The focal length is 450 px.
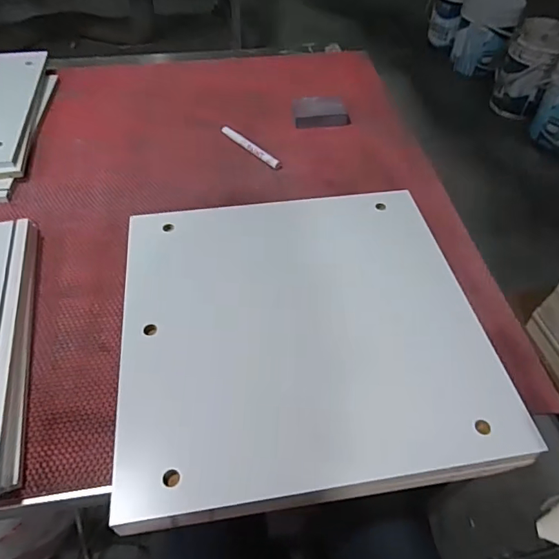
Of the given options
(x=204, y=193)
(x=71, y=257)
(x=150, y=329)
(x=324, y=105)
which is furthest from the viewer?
(x=324, y=105)

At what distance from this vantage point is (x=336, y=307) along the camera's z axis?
21.37 inches

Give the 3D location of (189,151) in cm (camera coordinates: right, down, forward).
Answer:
(-15.9, -22.7, 79.9)

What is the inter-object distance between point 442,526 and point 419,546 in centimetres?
71.0

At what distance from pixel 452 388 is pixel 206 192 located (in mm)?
455

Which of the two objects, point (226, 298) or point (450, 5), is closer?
point (226, 298)

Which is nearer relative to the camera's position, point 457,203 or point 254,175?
point 254,175

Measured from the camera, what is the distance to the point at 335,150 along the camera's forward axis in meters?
0.78

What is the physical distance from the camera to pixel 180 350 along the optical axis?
0.49 meters

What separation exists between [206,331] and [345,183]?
350 mm

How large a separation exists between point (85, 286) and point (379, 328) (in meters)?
0.39

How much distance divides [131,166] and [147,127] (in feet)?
0.43

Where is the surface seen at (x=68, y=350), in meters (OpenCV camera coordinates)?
(-0.252, 0.085, 0.540)

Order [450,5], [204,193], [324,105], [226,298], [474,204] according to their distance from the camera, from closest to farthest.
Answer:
[226,298] < [204,193] < [324,105] < [474,204] < [450,5]

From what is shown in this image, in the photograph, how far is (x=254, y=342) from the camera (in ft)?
1.72

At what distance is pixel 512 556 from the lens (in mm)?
1010

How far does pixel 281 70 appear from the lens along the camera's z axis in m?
0.98

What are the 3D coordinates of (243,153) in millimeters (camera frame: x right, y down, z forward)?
(-62, -217, 780)

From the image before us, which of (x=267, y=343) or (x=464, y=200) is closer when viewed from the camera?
(x=267, y=343)

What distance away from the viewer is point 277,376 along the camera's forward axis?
0.51m

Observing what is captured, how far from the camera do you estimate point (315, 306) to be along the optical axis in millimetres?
546

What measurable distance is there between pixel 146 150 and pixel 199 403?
0.52m

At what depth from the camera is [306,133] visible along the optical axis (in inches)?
32.49
